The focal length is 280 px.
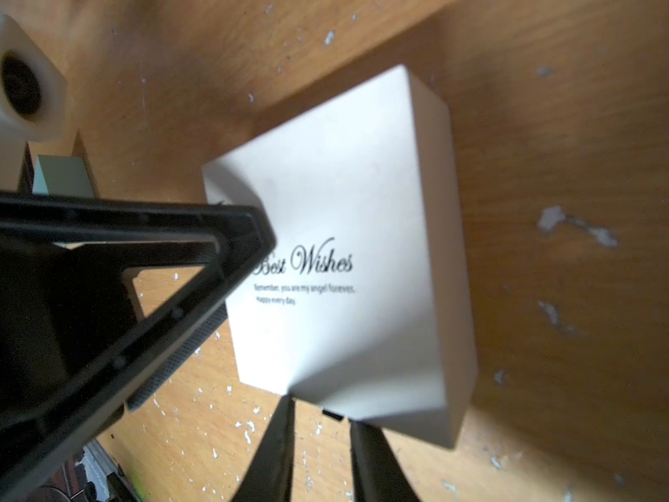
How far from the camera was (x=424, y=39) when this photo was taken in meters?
0.086

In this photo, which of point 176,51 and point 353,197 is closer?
point 353,197

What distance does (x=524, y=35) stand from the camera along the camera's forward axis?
0.074 m

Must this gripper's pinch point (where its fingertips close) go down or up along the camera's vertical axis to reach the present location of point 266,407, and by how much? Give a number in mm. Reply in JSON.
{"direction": "down", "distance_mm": 34}

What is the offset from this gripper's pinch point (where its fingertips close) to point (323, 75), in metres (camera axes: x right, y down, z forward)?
(0.002, -0.112, 0.011)

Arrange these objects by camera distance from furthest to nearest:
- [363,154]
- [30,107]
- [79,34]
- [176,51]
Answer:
[79,34] → [176,51] → [30,107] → [363,154]

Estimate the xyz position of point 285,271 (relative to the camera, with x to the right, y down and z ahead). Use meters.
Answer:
(-0.015, 0.006, 0.086)

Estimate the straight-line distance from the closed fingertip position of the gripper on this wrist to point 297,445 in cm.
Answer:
7.3

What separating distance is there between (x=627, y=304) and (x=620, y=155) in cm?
3.2

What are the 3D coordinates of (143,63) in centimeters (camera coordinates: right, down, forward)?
(-12.7, -11.6, 17.7)

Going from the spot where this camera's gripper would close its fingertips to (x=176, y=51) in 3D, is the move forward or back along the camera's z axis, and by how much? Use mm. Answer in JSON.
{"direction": "forward", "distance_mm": 60}

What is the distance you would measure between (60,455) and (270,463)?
0.046 metres

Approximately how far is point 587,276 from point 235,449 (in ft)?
0.699

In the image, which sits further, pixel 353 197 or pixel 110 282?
pixel 110 282

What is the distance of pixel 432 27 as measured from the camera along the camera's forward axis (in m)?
0.084

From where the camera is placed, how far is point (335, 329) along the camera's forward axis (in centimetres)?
7.9

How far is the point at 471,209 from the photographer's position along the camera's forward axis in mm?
86

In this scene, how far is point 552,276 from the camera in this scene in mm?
79

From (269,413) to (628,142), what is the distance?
0.177m

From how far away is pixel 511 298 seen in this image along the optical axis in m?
0.085

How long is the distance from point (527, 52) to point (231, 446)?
0.241 meters

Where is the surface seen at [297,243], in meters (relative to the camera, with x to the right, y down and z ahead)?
(-0.011, -0.002, 0.082)

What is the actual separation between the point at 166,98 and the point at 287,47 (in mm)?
103

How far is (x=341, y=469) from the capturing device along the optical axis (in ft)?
0.440

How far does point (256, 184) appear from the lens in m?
0.087

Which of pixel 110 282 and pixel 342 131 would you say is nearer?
pixel 342 131

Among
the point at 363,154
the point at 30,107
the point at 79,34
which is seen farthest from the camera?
the point at 79,34
